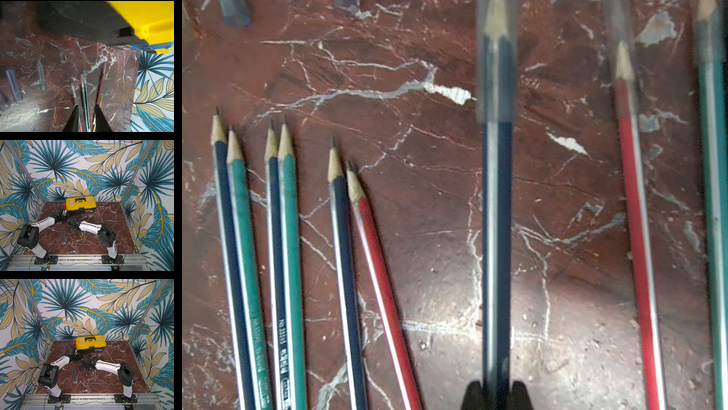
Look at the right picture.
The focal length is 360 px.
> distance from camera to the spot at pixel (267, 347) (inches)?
about 7.8 in
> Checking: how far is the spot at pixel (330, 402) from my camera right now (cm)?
about 19.0 cm
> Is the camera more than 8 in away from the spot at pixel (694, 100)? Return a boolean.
false
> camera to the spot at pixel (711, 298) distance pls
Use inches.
about 4.9 in
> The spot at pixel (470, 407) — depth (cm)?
about 8.5 cm
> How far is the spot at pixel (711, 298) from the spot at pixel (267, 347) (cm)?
about 20.4 cm
